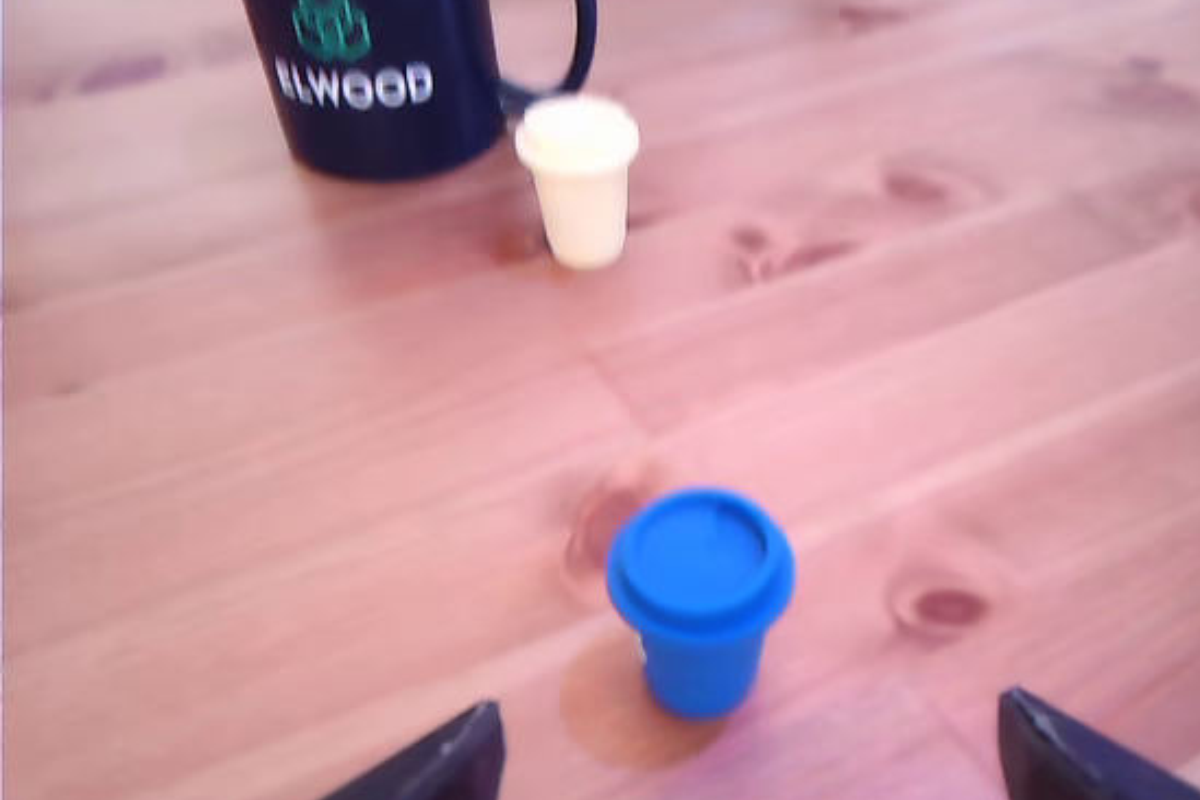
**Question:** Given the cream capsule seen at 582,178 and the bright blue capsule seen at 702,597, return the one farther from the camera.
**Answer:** The cream capsule

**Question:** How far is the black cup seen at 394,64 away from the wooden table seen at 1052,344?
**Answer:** 22.9 centimetres

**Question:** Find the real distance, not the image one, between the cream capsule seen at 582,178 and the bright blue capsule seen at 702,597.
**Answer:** 16.5 centimetres

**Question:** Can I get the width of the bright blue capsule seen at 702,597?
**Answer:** 3.4 centimetres

